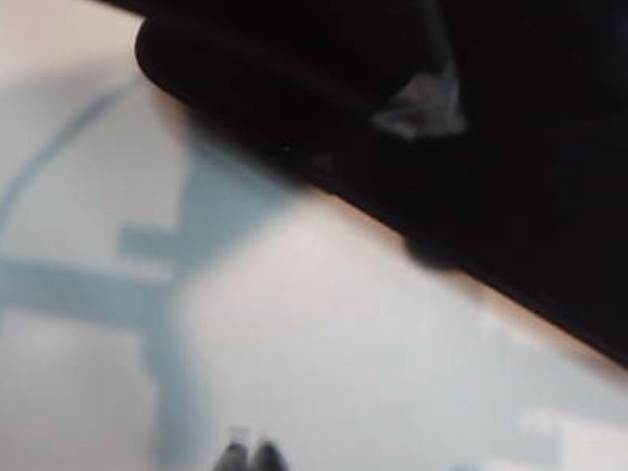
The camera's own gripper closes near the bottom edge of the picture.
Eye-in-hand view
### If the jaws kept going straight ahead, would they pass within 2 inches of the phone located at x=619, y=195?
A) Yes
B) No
B) No

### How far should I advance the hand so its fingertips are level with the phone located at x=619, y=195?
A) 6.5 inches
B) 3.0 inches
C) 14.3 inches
B) 3.0 inches

